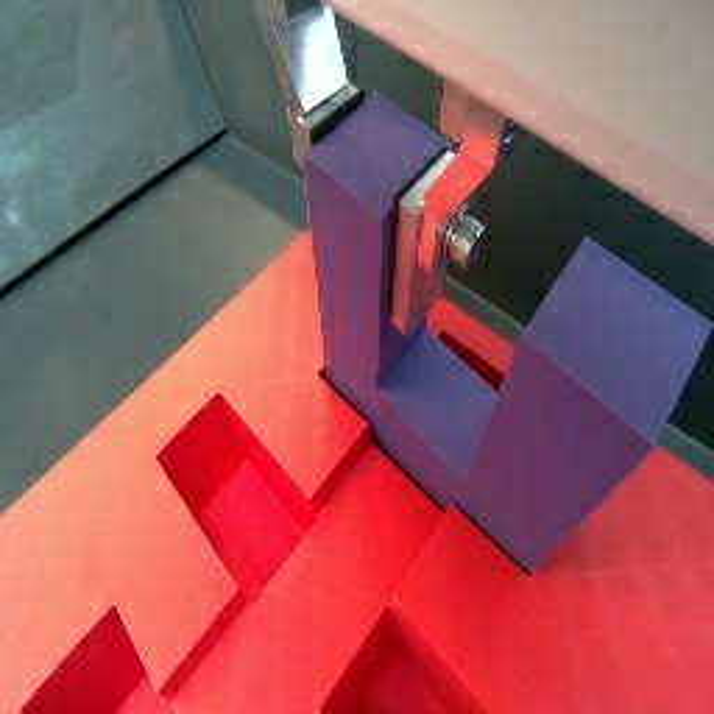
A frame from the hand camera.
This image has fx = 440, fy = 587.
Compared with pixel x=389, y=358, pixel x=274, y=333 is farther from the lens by 45 mm.
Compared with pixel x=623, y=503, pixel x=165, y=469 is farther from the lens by 39 mm.
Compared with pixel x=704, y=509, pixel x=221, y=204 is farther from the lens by 220 mm.
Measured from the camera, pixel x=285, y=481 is 184 mm away.
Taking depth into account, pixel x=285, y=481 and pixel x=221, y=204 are 243 mm apart.
